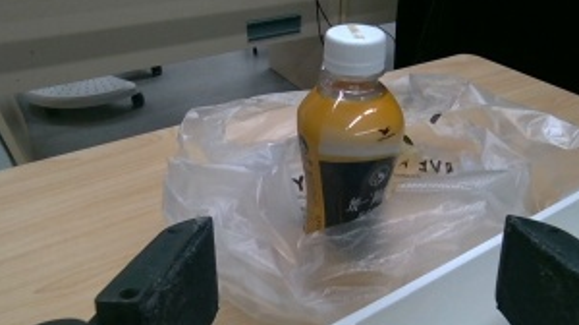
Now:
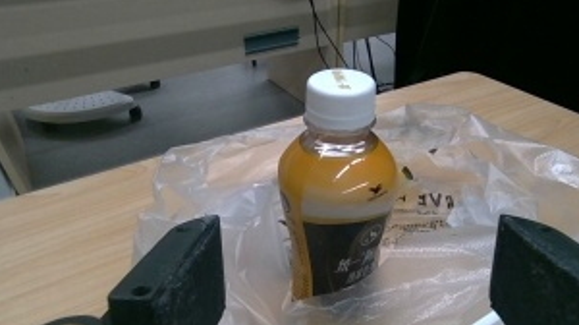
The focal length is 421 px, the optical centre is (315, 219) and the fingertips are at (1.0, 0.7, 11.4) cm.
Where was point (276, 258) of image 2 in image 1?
[291, 209]
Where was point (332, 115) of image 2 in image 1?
[348, 62]
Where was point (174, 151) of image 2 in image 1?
[196, 111]
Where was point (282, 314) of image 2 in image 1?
[298, 249]
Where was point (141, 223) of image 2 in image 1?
[173, 167]
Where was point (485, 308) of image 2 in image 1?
[481, 237]
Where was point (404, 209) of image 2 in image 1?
[406, 174]
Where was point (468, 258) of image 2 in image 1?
[465, 192]
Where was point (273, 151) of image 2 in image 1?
[285, 117]
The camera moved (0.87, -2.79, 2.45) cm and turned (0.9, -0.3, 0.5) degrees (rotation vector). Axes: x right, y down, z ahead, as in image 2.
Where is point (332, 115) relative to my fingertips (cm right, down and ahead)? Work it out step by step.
Match in image 1: (348, 62)
Lens distortion: small
With the camera's turn undone = (348, 62) rotated by (-0.9, 0.3, -0.5) degrees = (349, 69)
Shift in y = 69 - 115 = -46 px
Pixels from centre = 69 - 219 = -150 px
Depth = (focal length * move down - pixels from centre * move ahead) / shift = (421 * (-2.79) - (-150) * 2.45) / (-46) = (-1174.59 - (-367.5)) / (-46) = -807.09 / (-46) = 17.5 cm
Right of the camera = (x - centre x) * depth / focal length = (332 - 315) * 17.5 / 421 = 0.7 cm
Down from the camera = (y - centre y) * depth / focal length = (115 - 219) * 17.5 / 421 = -4.3 cm
Offset = (right, down, depth) - fingertips = (0.7, -4.3, 17.5) - (1.0, 0.7, 11.4) = (-0.3, -5.0, 6.1) cm
Between the fingers? no
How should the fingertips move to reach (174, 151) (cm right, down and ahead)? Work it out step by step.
Match in image 1: (196, 111)
Lens distortion: small
With the camera's turn undone = (196, 111) rotated by (-0.9, 0.3, -0.5) degrees = (198, 119)
Shift in y = 119 - 151 = -32 px
Pixels from centre = 119 - 219 = -100 px
Depth = (focal length * move down - pixels from centre * move ahead) / shift = (421 * (-2.79) - (-100) * 2.45) / (-32) = (-1174.59 - (-245)) / (-32) = -929.59 / (-32) = 29.0 cm
Right of the camera = (x - centre x) * depth / focal length = (174 - 315) * 29.0 / 421 = -9.7 cm
Down from the camera = (y - centre y) * depth / focal length = (151 - 219) * 29.0 / 421 = -4.7 cm
Offset = (right, down, depth) - fingertips = (-9.7, -4.7, 29.0) - (1.0, 0.7, 11.4) = (-10.7, -5.4, 17.6) cm
Between the fingers? no
